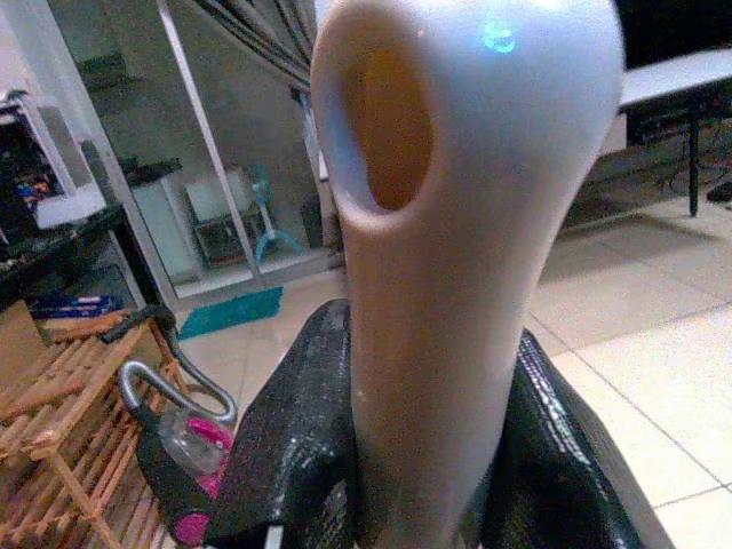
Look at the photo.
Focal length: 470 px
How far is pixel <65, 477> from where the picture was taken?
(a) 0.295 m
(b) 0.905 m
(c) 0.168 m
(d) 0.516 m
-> (b) 0.905 m
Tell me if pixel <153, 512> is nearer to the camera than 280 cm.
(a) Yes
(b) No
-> (a) Yes
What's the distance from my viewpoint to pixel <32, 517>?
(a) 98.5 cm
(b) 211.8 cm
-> (a) 98.5 cm
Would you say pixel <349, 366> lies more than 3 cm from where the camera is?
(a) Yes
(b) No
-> (a) Yes
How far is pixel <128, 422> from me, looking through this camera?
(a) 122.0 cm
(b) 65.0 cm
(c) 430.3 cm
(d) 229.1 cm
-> (a) 122.0 cm
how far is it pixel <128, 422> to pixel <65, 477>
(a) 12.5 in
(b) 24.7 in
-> (a) 12.5 in
